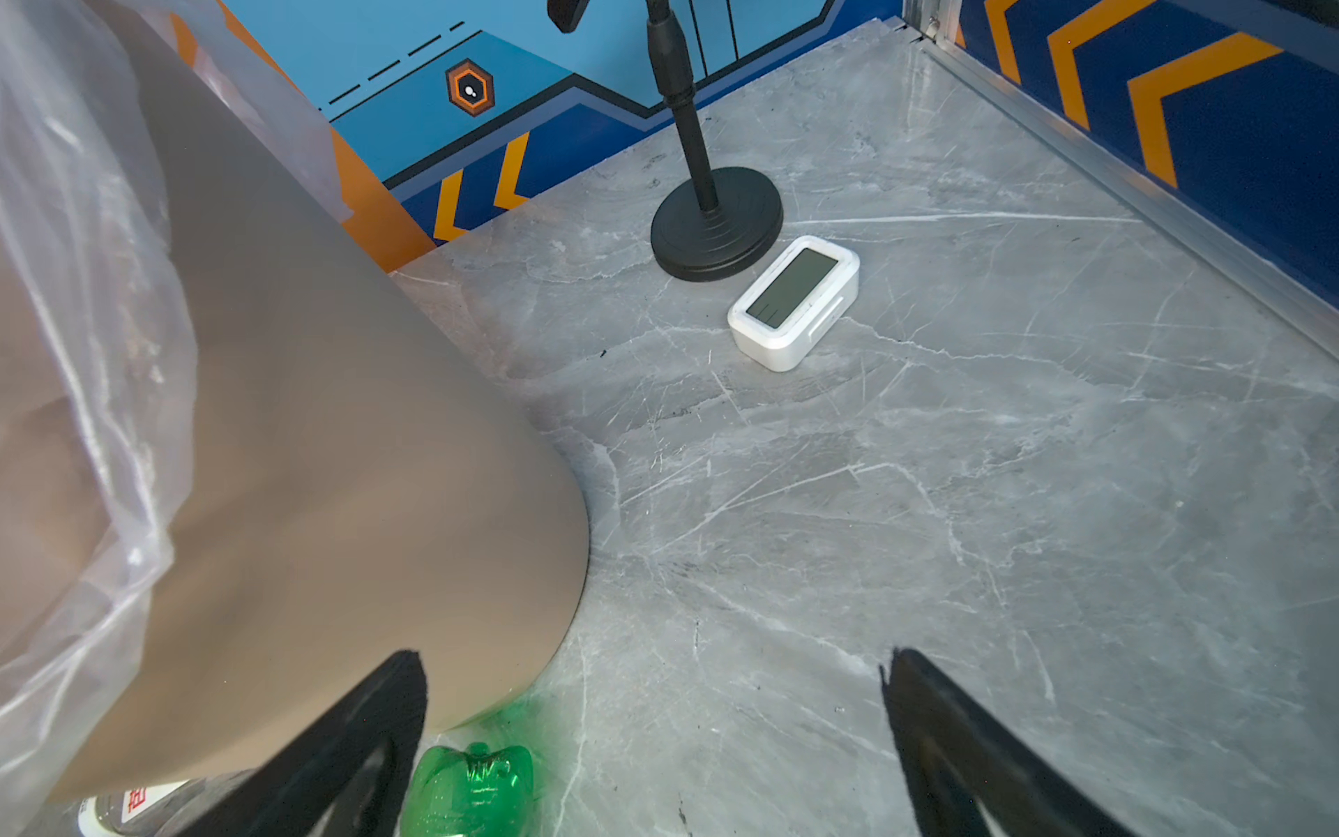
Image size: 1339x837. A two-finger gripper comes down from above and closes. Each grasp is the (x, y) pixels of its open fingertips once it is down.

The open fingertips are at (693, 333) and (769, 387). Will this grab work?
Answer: No

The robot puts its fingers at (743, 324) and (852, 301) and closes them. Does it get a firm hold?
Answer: No

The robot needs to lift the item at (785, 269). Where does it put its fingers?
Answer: [[720, 320], [818, 373]]

